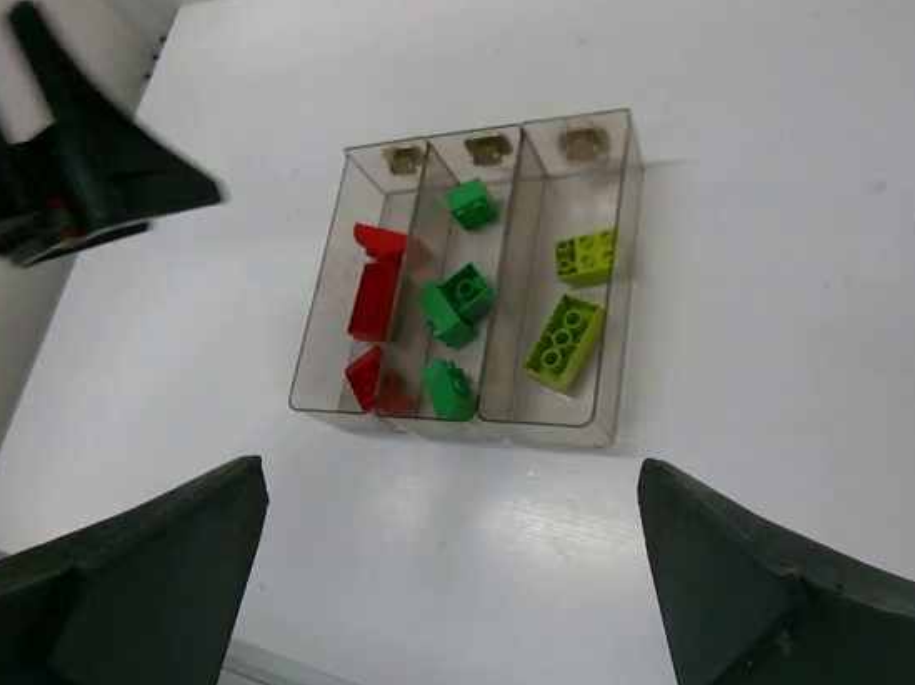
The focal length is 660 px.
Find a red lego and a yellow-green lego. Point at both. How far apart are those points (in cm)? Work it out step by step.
Red lego: pixel (362, 370), depth ≈ 52.0 cm
Yellow-green lego: pixel (569, 337), depth ≈ 45.7 cm
Offset in the image plane ≈ 15.6 cm
Depth offset = 52.0 - 45.7 = 6.3 cm
Straight-line distance = √(offset in the image plane² + depth offset²) = √(15.6² + 6.3²) = 16.8 cm
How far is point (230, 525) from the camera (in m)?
0.130
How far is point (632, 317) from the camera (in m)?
0.468
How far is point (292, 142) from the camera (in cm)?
67.7
